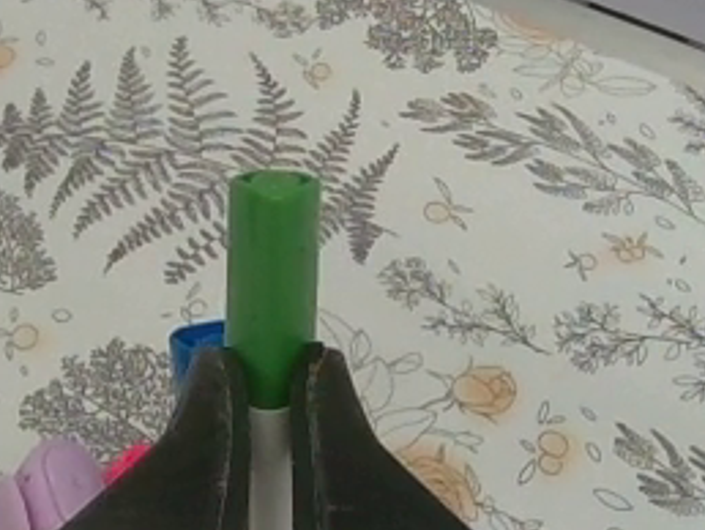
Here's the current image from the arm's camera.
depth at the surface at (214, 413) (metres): 0.116
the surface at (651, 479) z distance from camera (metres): 0.322
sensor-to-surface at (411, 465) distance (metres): 0.325
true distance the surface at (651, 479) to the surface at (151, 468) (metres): 0.251
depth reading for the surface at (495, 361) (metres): 0.341
